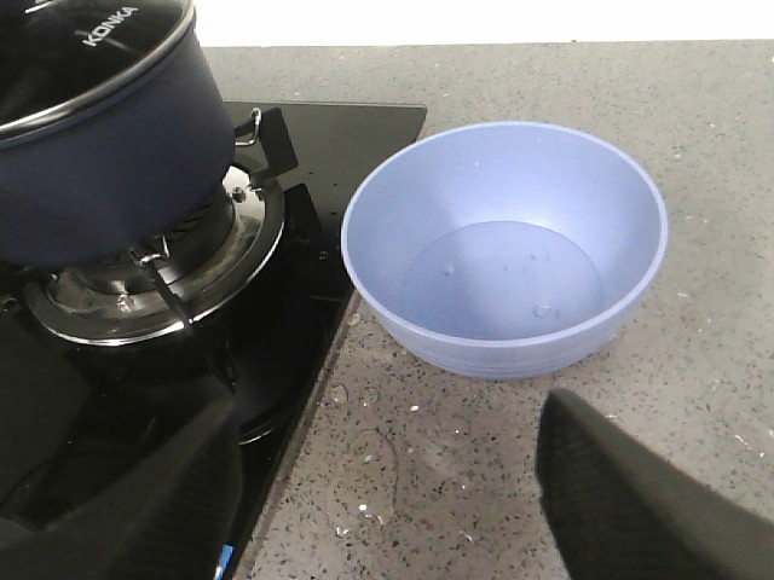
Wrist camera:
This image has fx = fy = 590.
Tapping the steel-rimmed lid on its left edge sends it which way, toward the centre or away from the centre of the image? toward the centre
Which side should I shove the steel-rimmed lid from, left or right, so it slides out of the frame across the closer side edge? right
